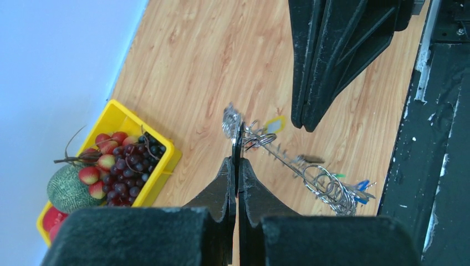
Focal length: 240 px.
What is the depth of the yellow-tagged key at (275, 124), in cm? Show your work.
True size ≈ 4.7 cm
Edges: (262, 131), (285, 121)
Size in the image = √((285 − 262)² + (131 − 121)²) = 25 px
Distance = focal length × true size ÷ size in the image = 240 × 4.7 ÷ 25 = 45.1 cm
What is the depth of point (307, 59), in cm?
12.5
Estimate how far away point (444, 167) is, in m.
0.348
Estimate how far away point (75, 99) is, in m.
0.632
